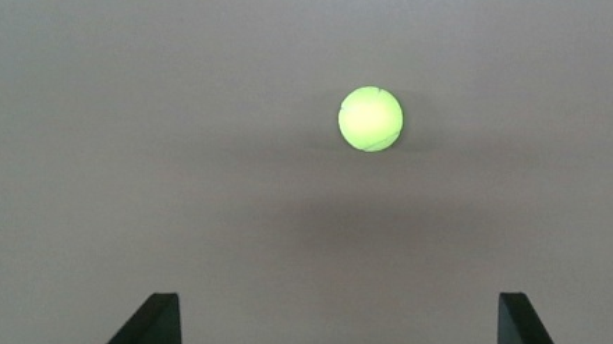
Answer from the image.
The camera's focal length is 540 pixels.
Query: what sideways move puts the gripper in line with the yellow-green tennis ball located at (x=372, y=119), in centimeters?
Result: right by 0.7 cm
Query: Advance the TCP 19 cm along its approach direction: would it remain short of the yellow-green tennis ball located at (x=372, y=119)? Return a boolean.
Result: true
